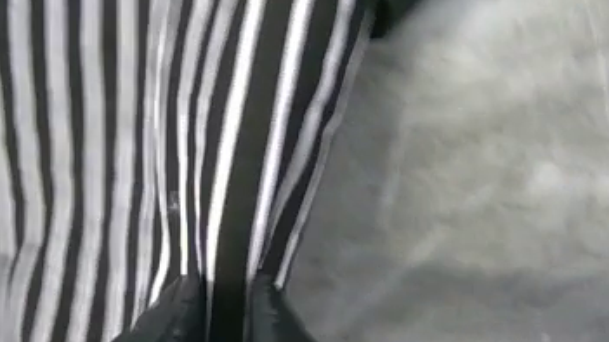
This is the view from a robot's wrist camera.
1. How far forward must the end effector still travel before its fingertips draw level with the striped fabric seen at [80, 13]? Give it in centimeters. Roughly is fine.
Roughly 8cm.
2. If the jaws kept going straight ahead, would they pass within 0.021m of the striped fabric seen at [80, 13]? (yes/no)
No.
